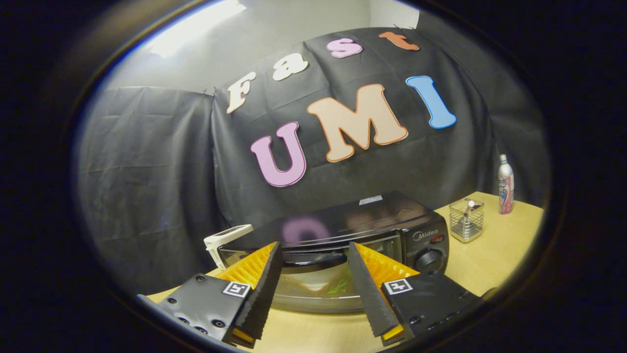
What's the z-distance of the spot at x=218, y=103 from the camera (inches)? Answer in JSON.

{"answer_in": 34.3}

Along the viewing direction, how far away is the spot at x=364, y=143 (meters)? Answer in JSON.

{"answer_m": 0.596}

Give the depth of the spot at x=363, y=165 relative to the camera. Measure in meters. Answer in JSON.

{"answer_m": 0.612}

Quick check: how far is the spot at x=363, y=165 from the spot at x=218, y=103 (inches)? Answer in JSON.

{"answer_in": 43.7}

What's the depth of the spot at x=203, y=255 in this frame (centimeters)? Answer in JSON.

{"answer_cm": 60.4}

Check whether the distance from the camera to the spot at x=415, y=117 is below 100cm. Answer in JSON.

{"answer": true}

